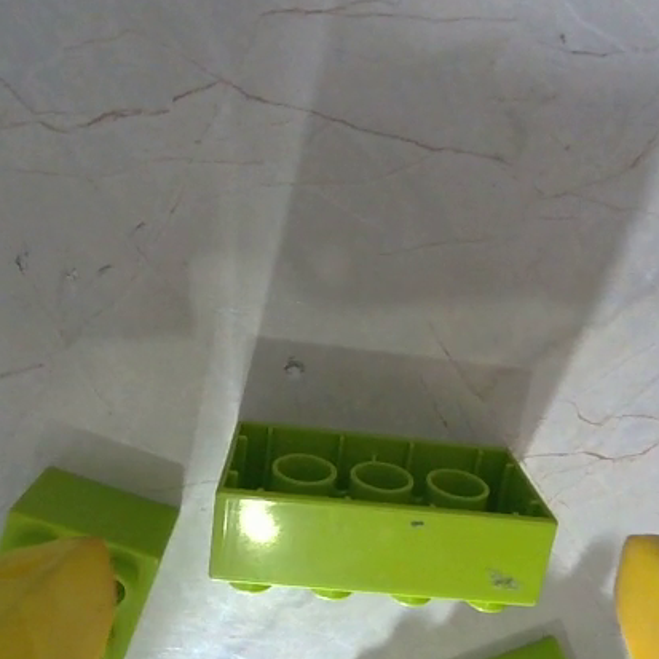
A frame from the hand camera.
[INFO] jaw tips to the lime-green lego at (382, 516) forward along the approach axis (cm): 2.1
